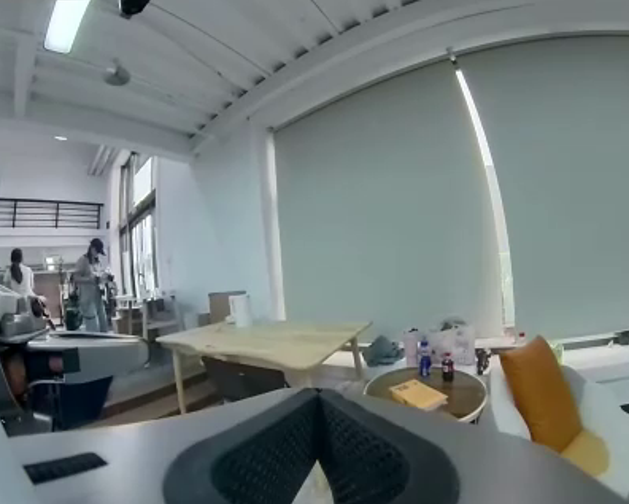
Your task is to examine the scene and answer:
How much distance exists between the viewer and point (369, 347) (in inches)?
63.74

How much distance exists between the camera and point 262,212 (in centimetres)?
217.1

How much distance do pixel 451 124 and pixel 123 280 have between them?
820.0cm

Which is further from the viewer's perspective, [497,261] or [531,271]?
[497,261]

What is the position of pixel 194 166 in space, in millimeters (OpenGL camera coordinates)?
(-1552, 1132, -2903)

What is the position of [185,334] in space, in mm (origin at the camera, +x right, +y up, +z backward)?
(-979, -607, -1624)

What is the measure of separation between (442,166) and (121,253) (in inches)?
313.80

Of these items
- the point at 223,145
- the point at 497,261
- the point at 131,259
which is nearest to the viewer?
the point at 497,261

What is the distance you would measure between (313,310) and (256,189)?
1228mm

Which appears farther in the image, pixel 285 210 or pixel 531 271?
pixel 285 210

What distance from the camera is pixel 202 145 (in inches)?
106.55

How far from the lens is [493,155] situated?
128.3 centimetres

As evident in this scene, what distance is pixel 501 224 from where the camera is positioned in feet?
4.267

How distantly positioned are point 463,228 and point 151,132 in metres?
3.305

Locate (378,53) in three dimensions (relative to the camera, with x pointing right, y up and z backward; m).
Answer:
(0.482, 1.550, -1.565)

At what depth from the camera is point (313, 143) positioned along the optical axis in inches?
82.04

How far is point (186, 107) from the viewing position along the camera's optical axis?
2261 mm

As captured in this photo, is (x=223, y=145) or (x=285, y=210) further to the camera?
(x=223, y=145)

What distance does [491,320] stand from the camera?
1324 millimetres

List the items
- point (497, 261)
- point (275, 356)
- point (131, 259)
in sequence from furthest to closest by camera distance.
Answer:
point (131, 259), point (497, 261), point (275, 356)

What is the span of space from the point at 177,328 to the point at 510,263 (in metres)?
3.244

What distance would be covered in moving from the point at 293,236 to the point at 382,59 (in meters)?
1.647

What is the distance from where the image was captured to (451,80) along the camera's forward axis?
1427 mm
